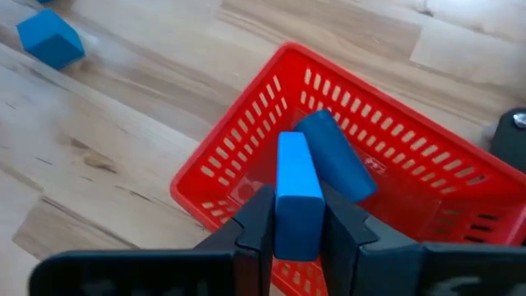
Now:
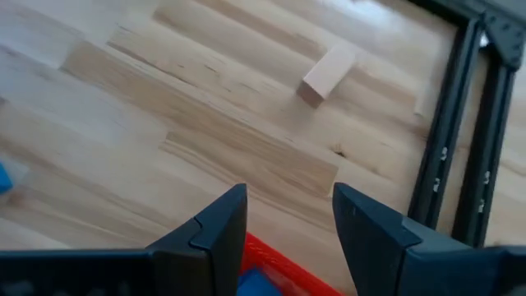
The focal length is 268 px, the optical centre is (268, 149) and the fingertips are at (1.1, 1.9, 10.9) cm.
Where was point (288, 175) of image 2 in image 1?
[356, 38]
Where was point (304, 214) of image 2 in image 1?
[377, 79]
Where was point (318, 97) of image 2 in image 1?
out of view
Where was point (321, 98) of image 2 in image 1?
out of view
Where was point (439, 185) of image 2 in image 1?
out of view
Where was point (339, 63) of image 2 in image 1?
out of view
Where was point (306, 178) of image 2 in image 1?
[380, 41]
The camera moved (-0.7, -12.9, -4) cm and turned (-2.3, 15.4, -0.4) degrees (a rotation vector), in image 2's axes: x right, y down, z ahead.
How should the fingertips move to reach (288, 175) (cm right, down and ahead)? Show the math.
Same point in image 1: (356, 38)
Lens distortion: small
Corrected for the turn = (356, 38) rotated by (2.3, -15.4, 0.4) degrees = (283, 31)
Parallax in y = 31 - 175 = -144 px
Pixels from centre = 31 - 149 = -118 px
Depth = (focal length * move down - pixels from centre * move ahead) / parallax = (268 * (-12.9) - (-118) * (-4)) / (-144) = (-3457.2 - 472) / (-144) = -3929.2 / (-144) = 27.3 cm
Right of the camera = (x - centre x) * depth / focal length = (288 - 268) * 27.3 / 268 = 2.0 cm
Down from the camera = (y - centre y) * depth / focal length = (175 - 149) * 27.3 / 268 = 2.6 cm
Offset = (right, down, depth) - fingertips = (2.0, 2.6, 27.3) - (1.1, 1.9, 10.9) = (0.9, 0.7, 16.4) cm
Between the fingers? no
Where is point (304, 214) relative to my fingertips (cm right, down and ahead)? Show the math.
Same point in image 1: (377, 79)
Lens distortion: small
Corrected for the turn = (377, 79) rotated by (2.3, -15.4, 0.4) degrees = (301, 73)
Parallax in y = 73 - 214 = -141 px
Pixels from centre = 73 - 149 = -76 px
Depth = (focal length * move down - pixels from centre * move ahead) / parallax = (268 * (-12.9) - (-76) * (-4)) / (-141) = (-3457.2 - 304) / (-141) = -3761.2 / (-141) = 26.7 cm
Right of the camera = (x - centre x) * depth / focal length = (304 - 268) * 26.7 / 268 = 3.6 cm
Down from the camera = (y - centre y) * depth / focal length = (214 - 149) * 26.7 / 268 = 6.5 cm
Offset = (right, down, depth) - fingertips = (3.6, 6.5, 26.7) - (1.1, 1.9, 10.9) = (2.5, 4.6, 15.8) cm
Between the fingers? no
